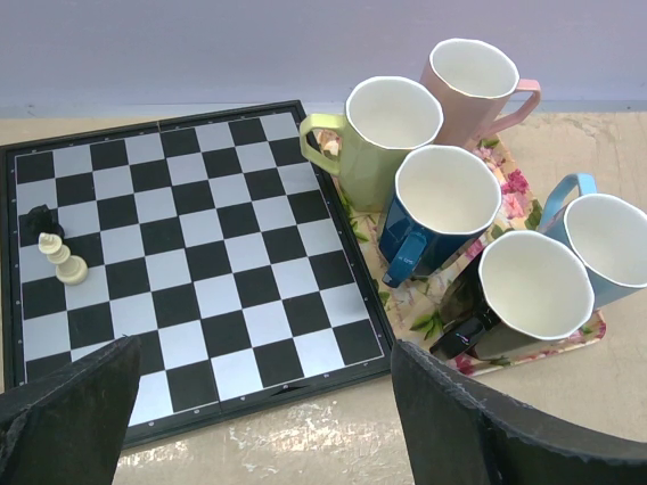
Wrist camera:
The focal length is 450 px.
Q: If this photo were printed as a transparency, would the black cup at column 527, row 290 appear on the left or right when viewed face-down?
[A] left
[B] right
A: [A] left
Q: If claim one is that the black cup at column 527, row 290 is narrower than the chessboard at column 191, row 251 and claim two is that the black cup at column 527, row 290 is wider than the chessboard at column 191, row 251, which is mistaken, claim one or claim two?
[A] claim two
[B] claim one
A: [A] claim two
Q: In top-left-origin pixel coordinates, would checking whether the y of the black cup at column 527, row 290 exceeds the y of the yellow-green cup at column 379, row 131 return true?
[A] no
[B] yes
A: [B] yes
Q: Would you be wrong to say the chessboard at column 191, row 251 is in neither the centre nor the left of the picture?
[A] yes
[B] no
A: [A] yes
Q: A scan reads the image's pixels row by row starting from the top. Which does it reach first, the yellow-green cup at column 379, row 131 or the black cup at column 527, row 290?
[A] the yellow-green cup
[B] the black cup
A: [A] the yellow-green cup
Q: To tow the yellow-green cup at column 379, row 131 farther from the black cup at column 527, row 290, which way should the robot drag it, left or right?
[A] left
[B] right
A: [A] left
